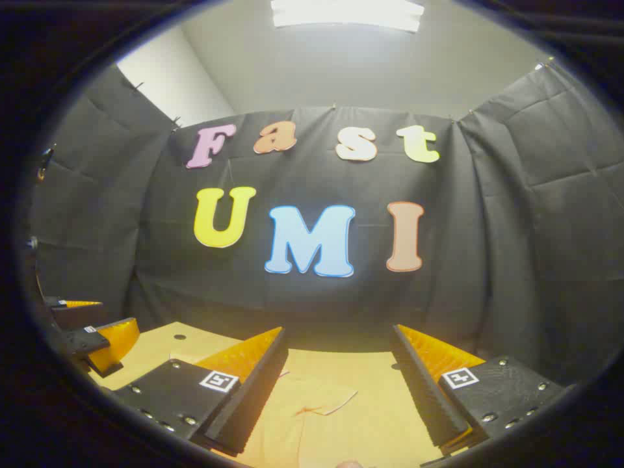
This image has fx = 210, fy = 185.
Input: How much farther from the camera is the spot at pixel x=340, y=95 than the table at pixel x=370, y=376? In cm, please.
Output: 132.5 cm
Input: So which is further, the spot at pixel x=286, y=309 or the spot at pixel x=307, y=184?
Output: the spot at pixel x=307, y=184
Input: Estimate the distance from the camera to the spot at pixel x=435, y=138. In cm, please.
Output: 81.2 cm
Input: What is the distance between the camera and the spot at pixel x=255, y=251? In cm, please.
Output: 80.9 cm
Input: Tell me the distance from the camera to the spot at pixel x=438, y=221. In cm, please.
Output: 72.1 cm
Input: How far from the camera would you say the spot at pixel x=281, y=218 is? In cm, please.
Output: 82.9 cm
